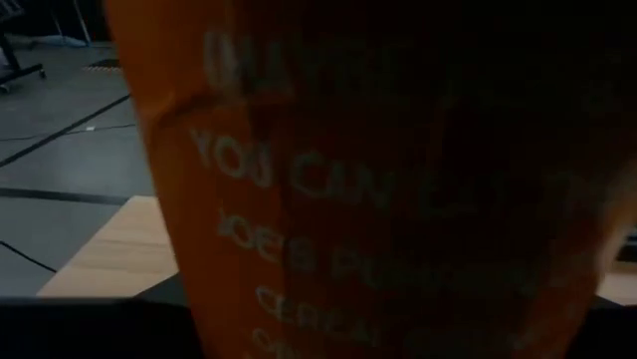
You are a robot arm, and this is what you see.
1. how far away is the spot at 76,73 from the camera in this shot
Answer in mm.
3431 mm
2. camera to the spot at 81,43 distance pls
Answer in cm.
419.6 cm
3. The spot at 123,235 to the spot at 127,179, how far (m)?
1.853 m
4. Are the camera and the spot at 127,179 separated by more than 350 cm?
no
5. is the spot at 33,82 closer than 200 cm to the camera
no
